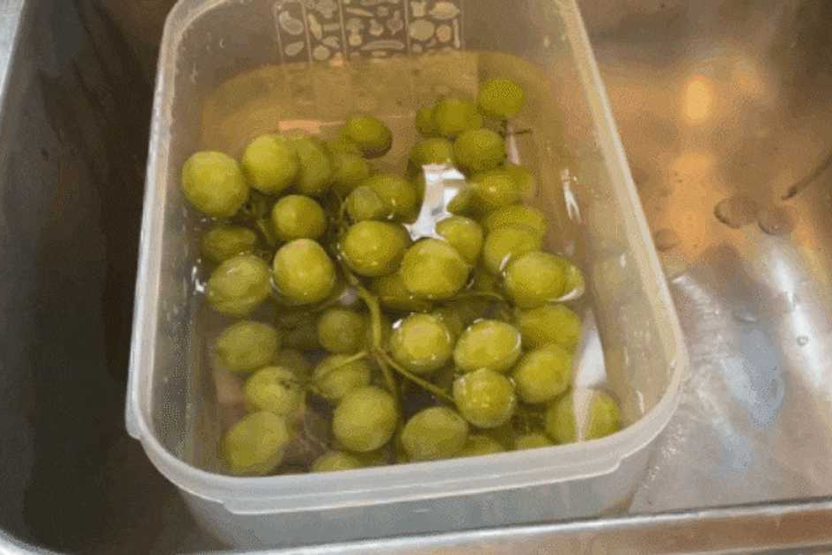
(1) Check whether the distance from the camera to the yellow-green grape seen at (593, 418) exceeds 0.25 metres.
a: Yes b: No
Solution: a
(2) In this picture, how far from the camera is the grape bunch?
a: 0.466 metres b: 0.950 metres
Solution: a
(3) Estimate the true distance between the yellow-green grape seen at (593, 418) and the grape bunch seen at (392, 295).
a: 0.042 metres b: 0.085 metres
Solution: b
(4) How far is pixel (149, 293) located from pixel (35, 154)?
a: 0.081 metres b: 0.151 metres
Solution: a
(5) What distance separates pixel (107, 188) from the camera?
a: 1.082 metres b: 0.523 metres
Solution: b
(6) depth of pixel (10, 454)
a: 1.689 metres b: 0.431 metres c: 0.853 metres d: 3.345 metres
Solution: b
(7) Tell me the distance from the viewpoint to pixel (35, 154).
a: 0.473 metres b: 1.226 metres c: 0.762 metres
Solution: a
(8) I'd like the distance from the camera to pixel (149, 293).
a: 0.204 metres b: 0.097 metres c: 0.432 metres d: 0.914 metres
Solution: c
